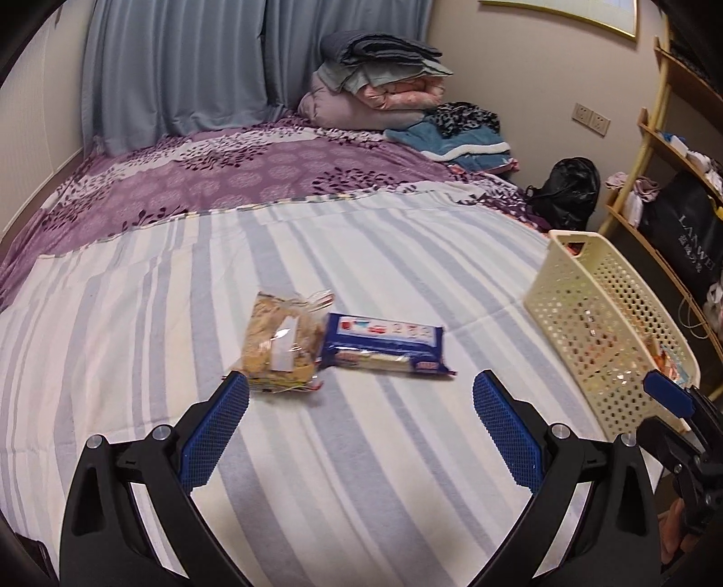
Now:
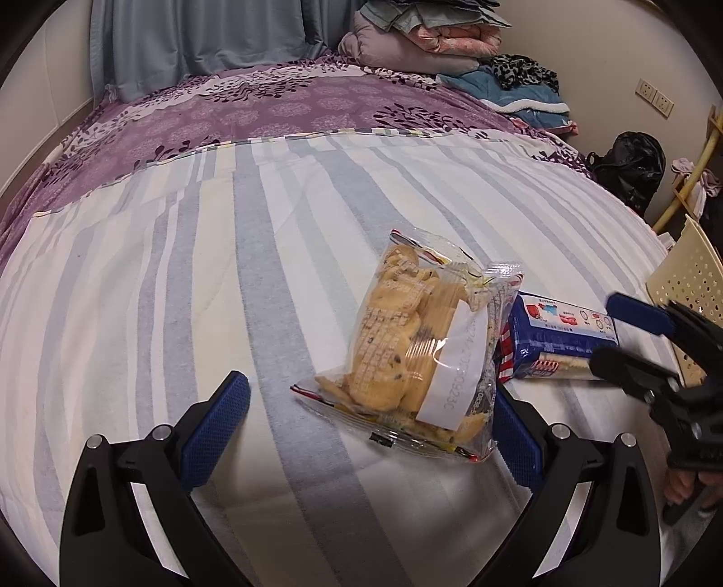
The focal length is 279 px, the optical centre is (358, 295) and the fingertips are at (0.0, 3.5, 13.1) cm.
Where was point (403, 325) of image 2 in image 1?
[262, 334]
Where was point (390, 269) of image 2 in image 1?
[257, 312]
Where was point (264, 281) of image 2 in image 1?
[203, 314]
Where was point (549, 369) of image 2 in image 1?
[350, 360]
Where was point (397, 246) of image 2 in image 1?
[261, 300]
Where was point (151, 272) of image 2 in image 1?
[142, 308]
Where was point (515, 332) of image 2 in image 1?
[325, 337]
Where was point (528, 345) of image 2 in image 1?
[332, 344]
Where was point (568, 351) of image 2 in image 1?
[370, 349]
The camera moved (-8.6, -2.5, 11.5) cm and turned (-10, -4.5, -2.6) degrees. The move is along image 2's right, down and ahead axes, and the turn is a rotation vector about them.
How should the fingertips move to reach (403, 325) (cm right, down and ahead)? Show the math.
Same point in image 1: (262, 334)
Lens distortion: too large to triangulate
Estimated depth ~ 9.4 cm
Right of the camera = (x - centre x) * depth / focal length = (403 - 358) * 9.4 / 279 = 1.5 cm
Down from the camera = (y - centre y) * depth / focal length = (325 - 295) * 9.4 / 279 = 1.0 cm
Offset = (right, down, depth) - fingertips = (1.5, 1.0, 9.4) - (0.0, 3.5, 13.1) = (1.5, -2.5, -3.7) cm
Would closing now pinch that exact spot? no
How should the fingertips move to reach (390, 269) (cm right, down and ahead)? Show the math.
Same point in image 1: (257, 312)
Lens distortion: too large to triangulate
Estimated depth ~ 12.1 cm
Right of the camera = (x - centre x) * depth / focal length = (390 - 358) * 12.1 / 279 = 1.4 cm
Down from the camera = (y - centre y) * depth / focal length = (269 - 295) * 12.1 / 279 = -1.1 cm
Offset = (right, down, depth) - fingertips = (1.4, -1.1, 12.1) - (0.0, 3.5, 13.1) = (1.4, -4.6, -1.0) cm
Would closing now pinch that exact spot? no
